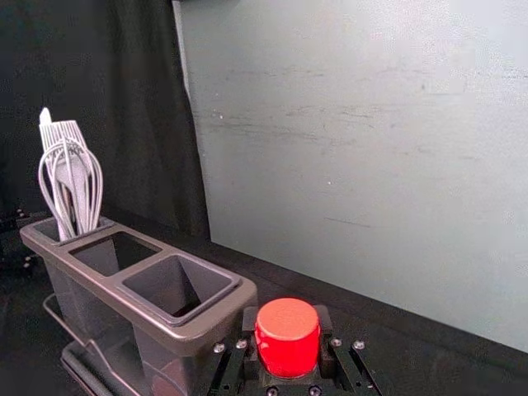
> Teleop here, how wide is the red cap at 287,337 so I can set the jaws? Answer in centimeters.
2.6 cm
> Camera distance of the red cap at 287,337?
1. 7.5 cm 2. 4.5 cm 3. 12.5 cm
3.
